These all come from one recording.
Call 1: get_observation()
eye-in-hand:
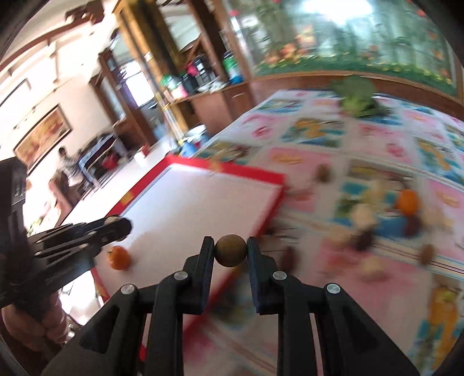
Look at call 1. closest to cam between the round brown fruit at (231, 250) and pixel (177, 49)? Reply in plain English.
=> Out of the round brown fruit at (231, 250) and pixel (177, 49), closest to the camera is the round brown fruit at (231, 250).
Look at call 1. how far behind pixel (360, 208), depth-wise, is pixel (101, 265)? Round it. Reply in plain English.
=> Relative to the camera, pixel (101, 265) is deeper than pixel (360, 208) by 3in.
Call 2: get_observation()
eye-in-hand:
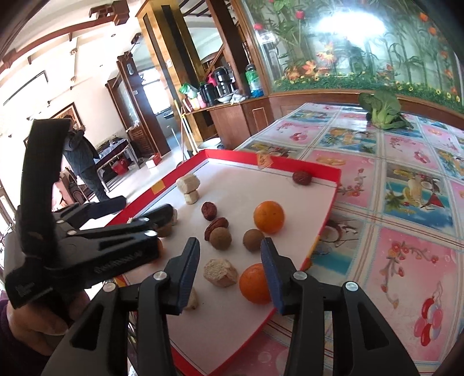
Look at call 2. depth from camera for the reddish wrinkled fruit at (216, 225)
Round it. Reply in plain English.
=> From the look of it, the reddish wrinkled fruit at (216, 225) is 8in from the camera.
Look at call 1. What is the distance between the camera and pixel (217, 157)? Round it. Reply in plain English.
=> Seen from the camera, pixel (217, 157) lies at a depth of 14in.
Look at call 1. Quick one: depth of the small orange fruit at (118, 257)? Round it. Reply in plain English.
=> The small orange fruit at (118, 257) is at a depth of 8in.
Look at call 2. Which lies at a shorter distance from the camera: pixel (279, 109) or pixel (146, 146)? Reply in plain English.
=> Between pixel (279, 109) and pixel (146, 146), the one more in the foreground is pixel (279, 109).
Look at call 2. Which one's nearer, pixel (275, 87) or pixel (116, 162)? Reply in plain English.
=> Of pixel (275, 87) and pixel (116, 162), the lower depth value goes to pixel (275, 87).
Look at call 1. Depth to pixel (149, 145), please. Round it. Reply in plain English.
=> The range from the camera to pixel (149, 145) is 130in.
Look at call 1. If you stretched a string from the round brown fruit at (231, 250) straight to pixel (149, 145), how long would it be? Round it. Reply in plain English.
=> The real-world distance between the round brown fruit at (231, 250) and pixel (149, 145) is approximately 148in.
